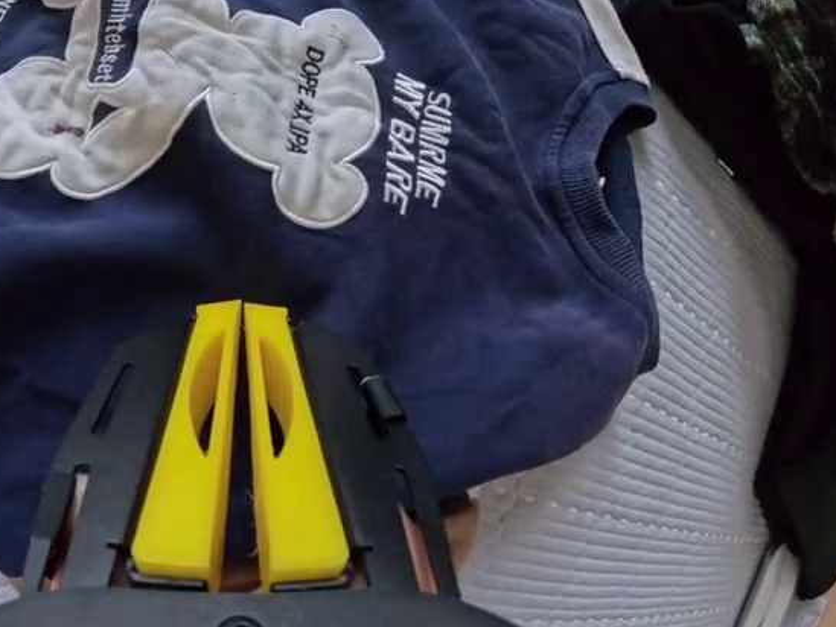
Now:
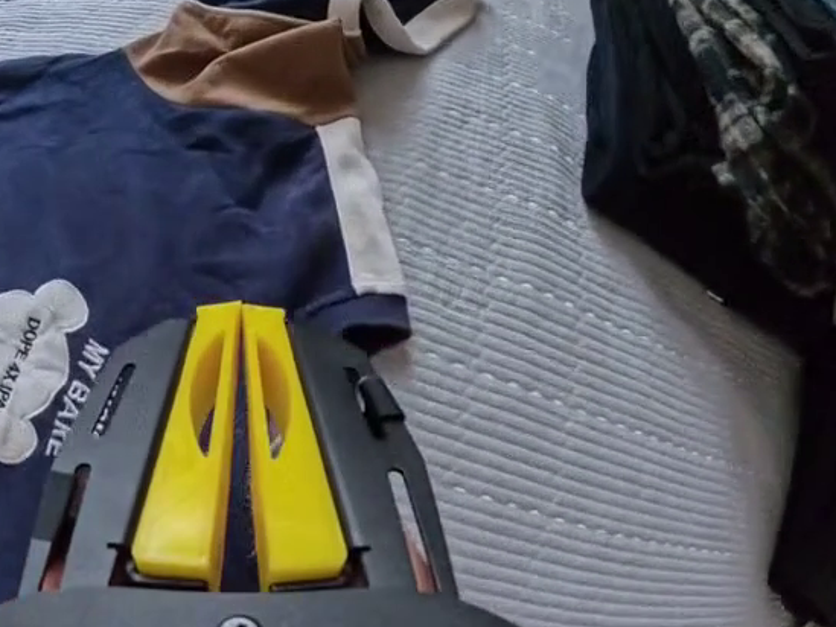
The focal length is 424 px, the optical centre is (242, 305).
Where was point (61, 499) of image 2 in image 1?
on the gripper
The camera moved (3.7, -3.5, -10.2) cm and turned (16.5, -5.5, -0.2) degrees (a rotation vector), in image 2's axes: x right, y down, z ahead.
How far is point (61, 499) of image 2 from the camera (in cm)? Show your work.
Same point in image 1: it moves with the camera, so can't triangulate
Depth ≈ 6.5 cm
